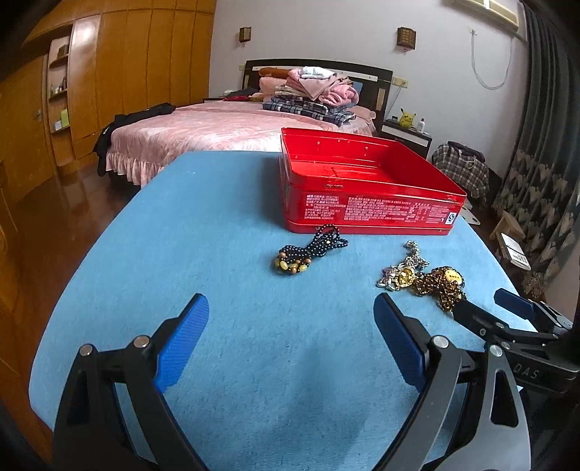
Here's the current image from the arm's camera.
Depth-wise, the spot at pixel column 248, row 259 or the spot at pixel column 200, row 162: which comes first?
Answer:
spot at pixel column 248, row 259
checking depth order, the spot at pixel column 274, row 54 or the spot at pixel column 259, row 276 nearer the camera?
Answer:
spot at pixel column 259, row 276
What depth would a depth sensor at the camera report for the spot at pixel column 340, row 336 in m? Number only.
Answer:
0.149
